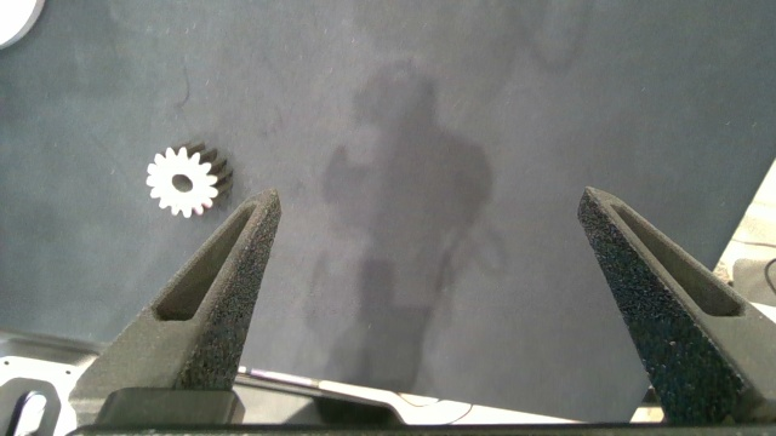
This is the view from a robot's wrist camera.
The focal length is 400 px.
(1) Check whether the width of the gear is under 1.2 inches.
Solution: No.
